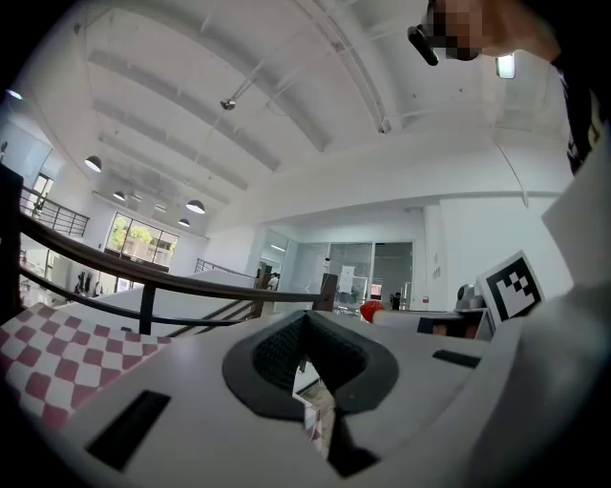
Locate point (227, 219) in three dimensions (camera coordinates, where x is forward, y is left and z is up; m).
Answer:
(4.627, 2.664, 0.802)

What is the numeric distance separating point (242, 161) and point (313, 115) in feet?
7.56

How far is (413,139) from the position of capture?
4.910 ft

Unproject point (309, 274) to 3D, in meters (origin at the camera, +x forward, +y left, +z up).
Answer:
(4.340, -0.161, -0.992)

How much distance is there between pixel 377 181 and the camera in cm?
167.1

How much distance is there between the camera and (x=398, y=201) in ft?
4.86

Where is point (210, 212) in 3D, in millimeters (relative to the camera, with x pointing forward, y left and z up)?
(6053, 4449, 1457)

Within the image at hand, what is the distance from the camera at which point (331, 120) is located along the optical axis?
2030 millimetres

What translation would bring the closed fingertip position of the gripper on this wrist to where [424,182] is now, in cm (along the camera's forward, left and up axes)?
(117.6, -134.9, 73.8)

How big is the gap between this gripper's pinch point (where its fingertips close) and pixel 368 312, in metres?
0.10

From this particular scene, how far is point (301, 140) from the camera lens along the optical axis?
258.9 centimetres

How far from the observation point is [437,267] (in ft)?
4.94

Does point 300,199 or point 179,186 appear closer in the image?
point 300,199

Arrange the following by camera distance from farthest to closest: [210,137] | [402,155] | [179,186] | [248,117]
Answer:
1. [179,186]
2. [210,137]
3. [248,117]
4. [402,155]

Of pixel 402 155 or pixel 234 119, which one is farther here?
pixel 234 119

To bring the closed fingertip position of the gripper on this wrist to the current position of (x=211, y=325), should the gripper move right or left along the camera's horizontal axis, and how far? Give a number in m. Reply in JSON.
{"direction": "left", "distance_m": 0.558}

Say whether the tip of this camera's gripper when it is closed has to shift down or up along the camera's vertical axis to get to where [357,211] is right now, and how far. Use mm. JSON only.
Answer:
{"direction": "up", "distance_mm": 495}

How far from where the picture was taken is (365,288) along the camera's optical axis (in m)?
3.27

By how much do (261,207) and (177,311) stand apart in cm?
269.9

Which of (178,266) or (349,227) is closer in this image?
(349,227)

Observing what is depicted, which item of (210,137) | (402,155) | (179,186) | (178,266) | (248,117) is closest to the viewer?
(402,155)

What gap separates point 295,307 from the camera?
4.22 m

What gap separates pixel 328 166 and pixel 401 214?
223.6cm

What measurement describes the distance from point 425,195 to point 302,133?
2260 mm

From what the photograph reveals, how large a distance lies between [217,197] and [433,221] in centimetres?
633.9

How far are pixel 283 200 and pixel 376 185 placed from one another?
1812 millimetres

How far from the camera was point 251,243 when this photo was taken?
143.01 inches
